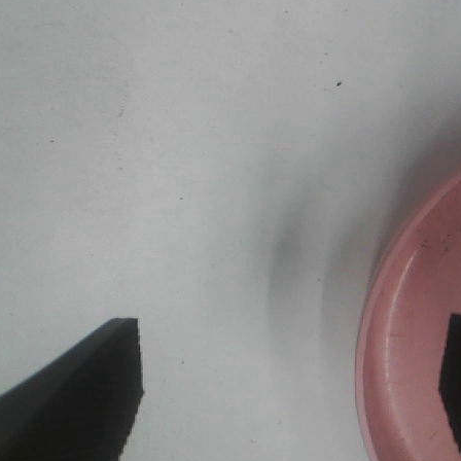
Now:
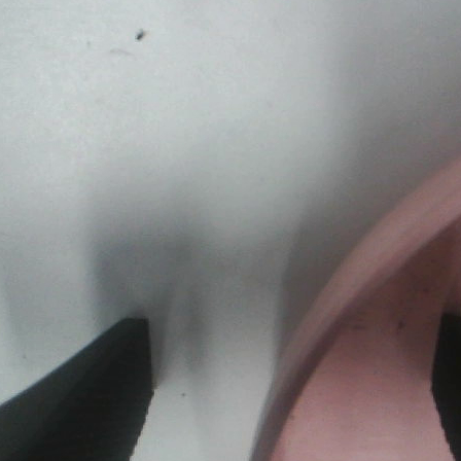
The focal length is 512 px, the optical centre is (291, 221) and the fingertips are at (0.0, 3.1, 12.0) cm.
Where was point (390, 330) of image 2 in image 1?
[440, 251]
